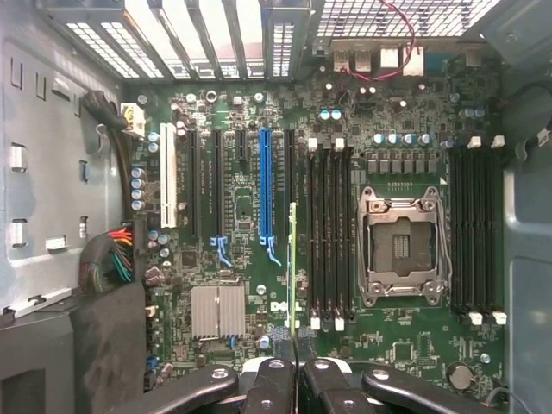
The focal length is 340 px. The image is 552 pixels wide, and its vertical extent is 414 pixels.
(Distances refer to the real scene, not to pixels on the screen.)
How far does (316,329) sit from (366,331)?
50 mm

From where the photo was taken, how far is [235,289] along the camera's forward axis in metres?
0.287

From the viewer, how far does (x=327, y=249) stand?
28.9cm

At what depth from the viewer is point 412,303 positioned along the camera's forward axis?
293mm

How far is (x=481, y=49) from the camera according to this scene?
0.891 feet

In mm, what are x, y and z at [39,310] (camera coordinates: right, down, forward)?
(-124, 53, 176)

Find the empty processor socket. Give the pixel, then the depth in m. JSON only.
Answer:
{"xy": [401, 245], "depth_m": 0.291}

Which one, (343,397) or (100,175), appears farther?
(100,175)

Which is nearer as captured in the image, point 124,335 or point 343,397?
point 343,397

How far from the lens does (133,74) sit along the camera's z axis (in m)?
0.271

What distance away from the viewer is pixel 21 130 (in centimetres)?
17.3

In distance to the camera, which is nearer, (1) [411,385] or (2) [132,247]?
(1) [411,385]

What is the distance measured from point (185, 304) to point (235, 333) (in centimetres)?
5.0

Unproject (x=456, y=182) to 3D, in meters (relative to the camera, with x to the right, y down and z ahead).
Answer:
(0.156, -0.025, 0.291)

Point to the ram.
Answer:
(293, 260)

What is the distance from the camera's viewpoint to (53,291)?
0.196 meters

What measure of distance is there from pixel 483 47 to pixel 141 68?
0.892 ft

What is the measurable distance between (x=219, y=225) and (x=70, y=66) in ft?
0.501

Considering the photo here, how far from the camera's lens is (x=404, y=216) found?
286mm
